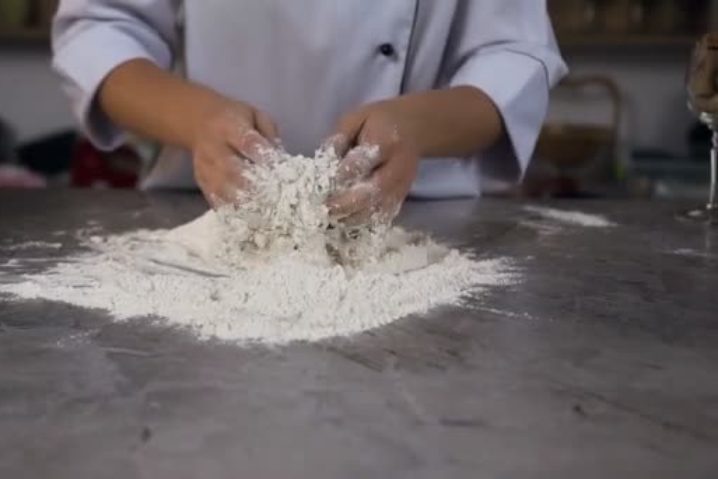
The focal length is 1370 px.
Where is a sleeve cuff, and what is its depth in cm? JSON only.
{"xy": [511, 104], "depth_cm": 132.9}
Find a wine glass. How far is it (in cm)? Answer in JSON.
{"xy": [706, 114], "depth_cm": 130.0}
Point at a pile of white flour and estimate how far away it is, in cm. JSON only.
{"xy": [258, 271], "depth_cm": 107.7}
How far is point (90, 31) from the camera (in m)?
1.40
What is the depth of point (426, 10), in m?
1.42
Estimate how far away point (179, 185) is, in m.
1.51
